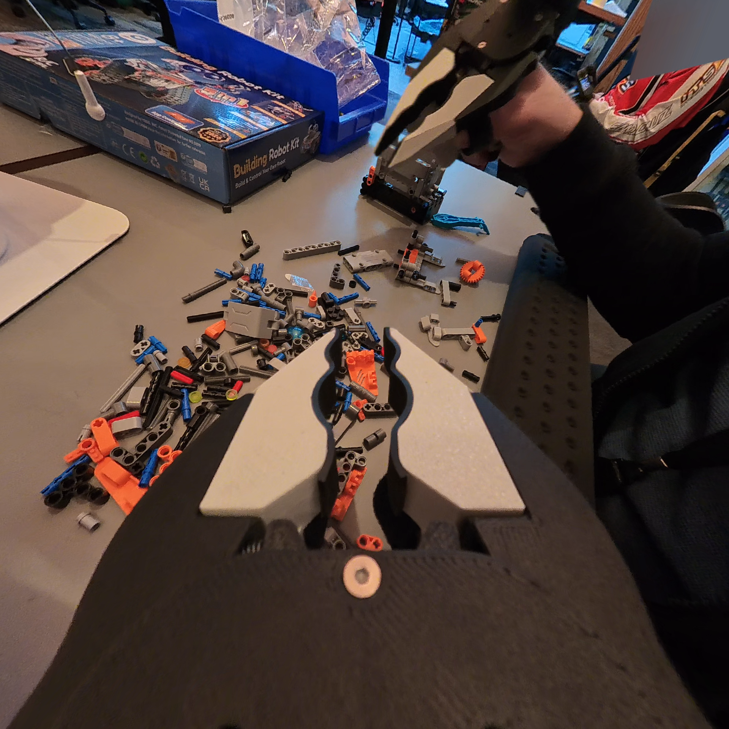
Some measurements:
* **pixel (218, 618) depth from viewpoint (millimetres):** 45
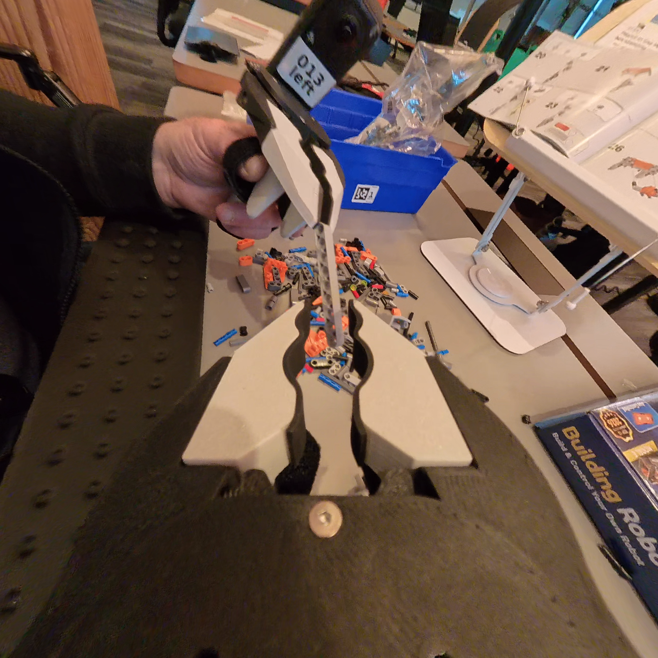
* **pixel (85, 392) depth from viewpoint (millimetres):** 189
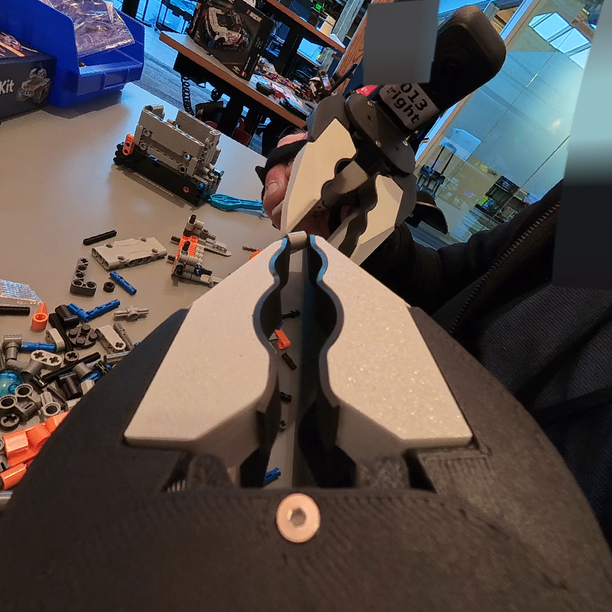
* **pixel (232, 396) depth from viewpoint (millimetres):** 72
